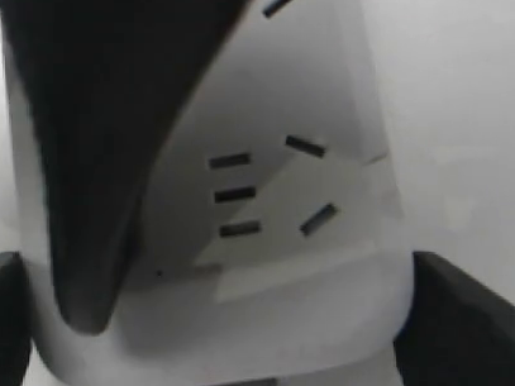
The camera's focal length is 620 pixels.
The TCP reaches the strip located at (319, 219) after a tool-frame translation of 0.017 metres to the right, 0.024 metres up and 0.004 metres back.
